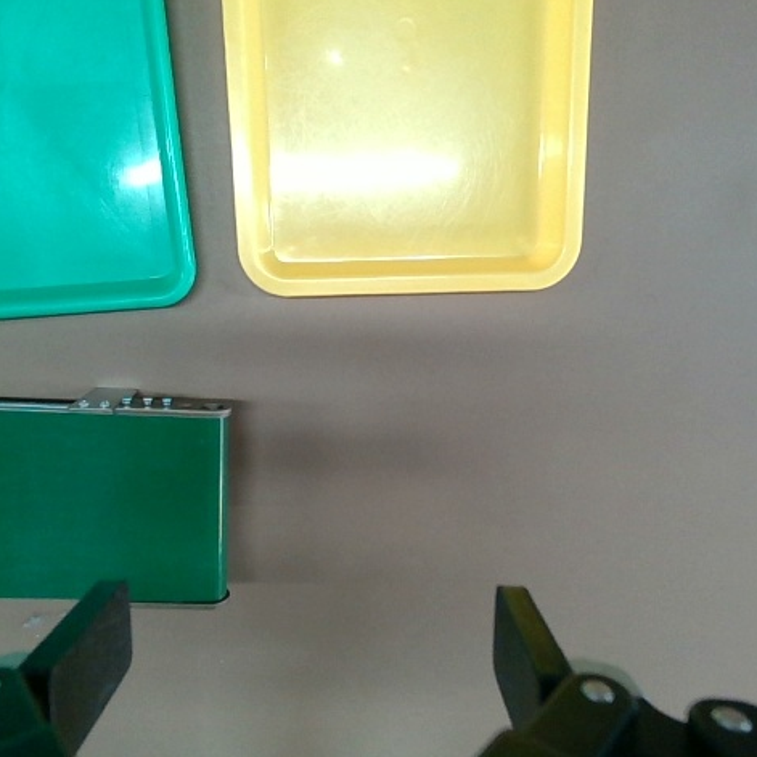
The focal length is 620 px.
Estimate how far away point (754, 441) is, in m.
0.55
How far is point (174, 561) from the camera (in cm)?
47.7
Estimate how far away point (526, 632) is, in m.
0.12
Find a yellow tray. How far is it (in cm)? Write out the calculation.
Pixel: (410, 118)
Edge pixels: (232, 140), (585, 140)
Apparent size = 585 - 232 = 353 px
Actual size ≈ 26.7 cm
Depth = focal length * actual size / apparent size = 620 * 26.7 / 353 = 46.9 cm
